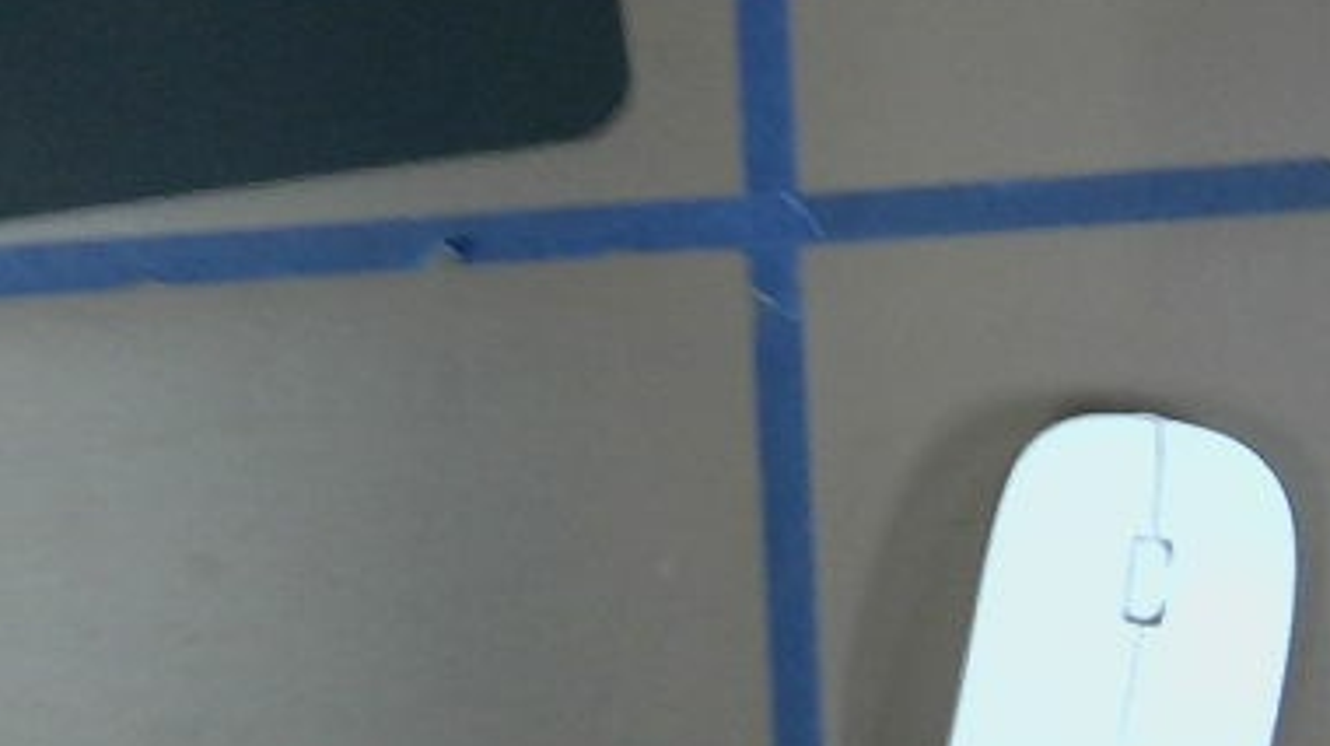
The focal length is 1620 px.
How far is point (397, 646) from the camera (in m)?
0.312
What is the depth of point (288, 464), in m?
0.305
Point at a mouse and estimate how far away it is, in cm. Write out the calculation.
Pixel: (1139, 565)
Edges: (964, 672), (1273, 733)
Apparent size = sqrt((1273 - 964)^2 + (733 - 672)^2) = 315 px
Physical size ≈ 6.0 cm
Depth = focal length * physical size / apparent size = 1620 * 6.0 / 315 = 30.9 cm
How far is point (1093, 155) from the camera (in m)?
0.297
